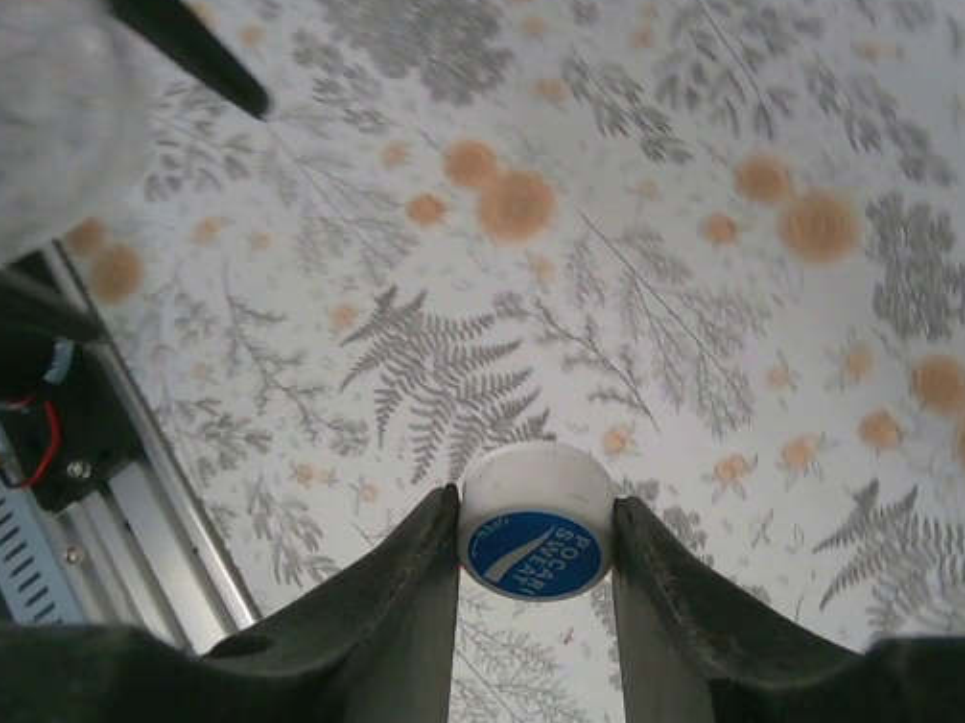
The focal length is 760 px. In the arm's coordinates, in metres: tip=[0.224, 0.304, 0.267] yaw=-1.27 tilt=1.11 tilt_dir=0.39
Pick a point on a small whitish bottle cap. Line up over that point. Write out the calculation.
Small whitish bottle cap: pixel (536, 497)
Where the gripper would land: (537, 510)
Offset right in the picture ≈ 0.003 m
Offset up in the picture ≈ 0.001 m
Picture right, in the arm's axes = (cos(yaw), sin(yaw)) = (cos(-1.27), sin(-1.27)) = (0.296, -0.955)
Picture up, in the arm's axes = (-sin(yaw), cos(yaw)) = (0.955, 0.296)
Move = offset right × picture right + offset up × picture up = 0.003 × (0.296, -0.955) + 0.001 × (0.955, 0.296) = (0.002, -0.003) m
Target = tip + move = (0.224, 0.304) + (0.002, -0.003) = (0.226, 0.301) m
Distance to move = √(0.002² + (-0.003)²) = 0.004 m
Lined up before moving (within 0.02 m)? 0.004 < 0.02, so yes
